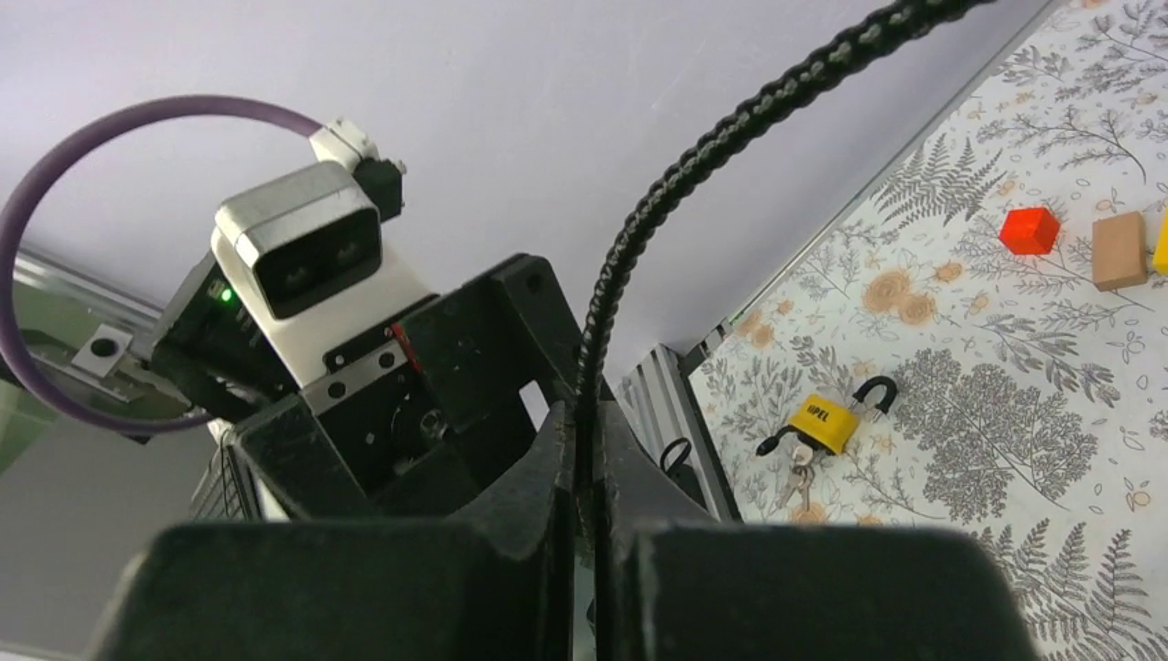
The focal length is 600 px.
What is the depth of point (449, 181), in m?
0.658
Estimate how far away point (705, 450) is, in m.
0.647
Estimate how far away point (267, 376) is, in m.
0.249
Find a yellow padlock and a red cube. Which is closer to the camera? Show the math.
Yellow padlock: at (822, 420), depth ≈ 49.2 cm
Red cube: at (1029, 229), depth ≈ 42.3 cm
Comparison: 42.3 < 49.2
Closer to the camera: red cube
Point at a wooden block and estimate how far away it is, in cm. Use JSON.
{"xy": [1119, 248], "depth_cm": 38.1}
